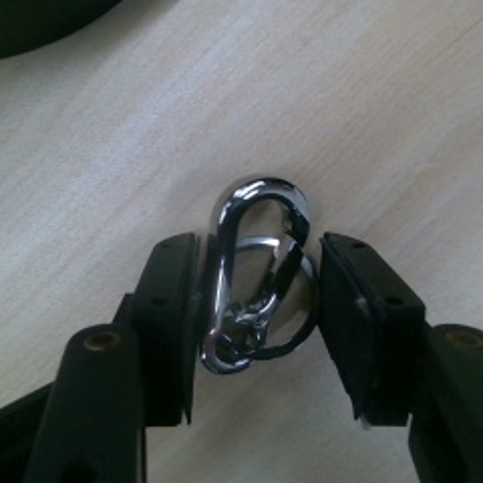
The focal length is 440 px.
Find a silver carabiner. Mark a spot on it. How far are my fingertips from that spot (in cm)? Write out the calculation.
Where the fingertips would meet: pixel (254, 270), depth ≈ 11.4 cm
Silver carabiner: pixel (234, 347), depth ≈ 9.0 cm
Ahead = object depth - fingertip depth = 9.0 - 11.4 = -2.4 cm
Right of the fingertips ≈ -0.6 cm
Down from the fingertips ≈ 1.4 cm
Distance = √(ahead² + right² + down²) = √((-2.4)² + (-0.6)² + 1.4²) = 2.8 cm
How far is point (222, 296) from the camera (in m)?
0.09
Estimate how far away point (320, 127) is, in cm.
10.9
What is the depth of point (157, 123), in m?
0.11
